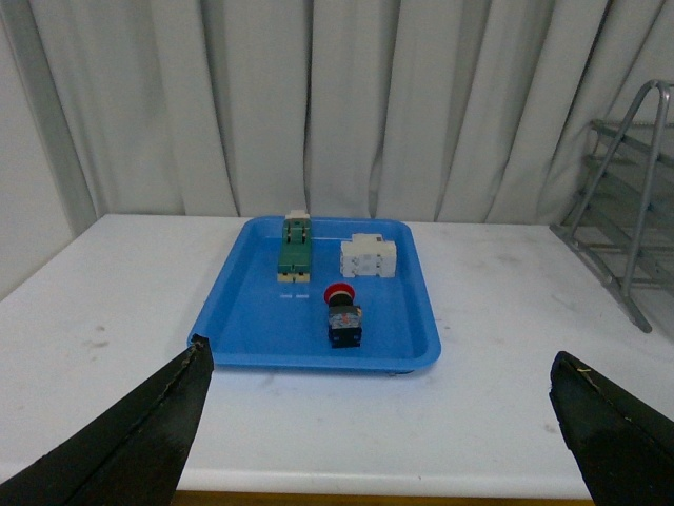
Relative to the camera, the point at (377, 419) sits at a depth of three hundred ninety-one millimetres.
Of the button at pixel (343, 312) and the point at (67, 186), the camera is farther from the point at (67, 186).
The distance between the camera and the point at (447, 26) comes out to five hundred sixty-five millimetres.
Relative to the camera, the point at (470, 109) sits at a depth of six hundred twenty-two millimetres.
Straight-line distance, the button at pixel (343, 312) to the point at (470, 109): three hundred seventy-two millimetres.
